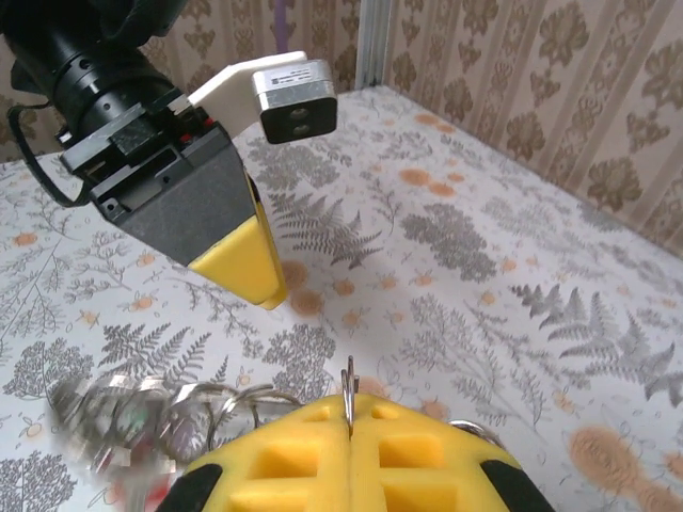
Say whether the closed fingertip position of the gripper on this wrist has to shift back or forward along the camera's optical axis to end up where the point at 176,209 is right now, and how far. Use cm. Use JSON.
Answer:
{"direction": "forward", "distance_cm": 8.1}

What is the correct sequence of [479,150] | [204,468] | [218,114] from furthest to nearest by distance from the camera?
[479,150], [218,114], [204,468]

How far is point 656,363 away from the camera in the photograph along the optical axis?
1.154 feet

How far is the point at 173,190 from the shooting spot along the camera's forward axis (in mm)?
175

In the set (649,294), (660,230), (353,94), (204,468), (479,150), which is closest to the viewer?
(204,468)

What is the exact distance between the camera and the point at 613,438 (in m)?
0.301

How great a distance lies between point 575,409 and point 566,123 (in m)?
0.392

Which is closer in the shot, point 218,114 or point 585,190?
point 218,114

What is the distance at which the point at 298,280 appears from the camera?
15.85 inches

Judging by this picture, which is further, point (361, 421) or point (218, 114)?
point (218, 114)

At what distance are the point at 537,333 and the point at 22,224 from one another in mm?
532

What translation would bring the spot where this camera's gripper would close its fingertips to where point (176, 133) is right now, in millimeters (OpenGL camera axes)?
(-79, 92, -100)

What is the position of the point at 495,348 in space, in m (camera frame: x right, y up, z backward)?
(0.129, -0.079, -0.355)

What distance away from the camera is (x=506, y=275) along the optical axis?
0.421 m

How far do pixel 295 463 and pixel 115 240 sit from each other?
429 millimetres

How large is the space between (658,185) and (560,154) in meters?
0.126

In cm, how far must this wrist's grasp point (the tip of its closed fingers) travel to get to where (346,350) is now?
25.6

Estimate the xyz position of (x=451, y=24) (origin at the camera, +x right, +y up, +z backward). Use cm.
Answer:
(17.0, 36.7, -65.4)

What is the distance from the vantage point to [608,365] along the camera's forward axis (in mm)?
348

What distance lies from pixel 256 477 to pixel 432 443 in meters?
0.029

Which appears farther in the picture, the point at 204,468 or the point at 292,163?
the point at 292,163

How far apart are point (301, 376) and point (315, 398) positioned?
0.022m

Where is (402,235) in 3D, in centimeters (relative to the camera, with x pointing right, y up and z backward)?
(6.4, 2.3, -46.0)

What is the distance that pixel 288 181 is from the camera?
527mm

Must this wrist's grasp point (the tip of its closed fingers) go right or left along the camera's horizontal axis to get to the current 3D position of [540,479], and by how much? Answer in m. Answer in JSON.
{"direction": "right", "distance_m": 0.131}

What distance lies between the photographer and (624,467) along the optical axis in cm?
28.6

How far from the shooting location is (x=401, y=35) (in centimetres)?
75.3
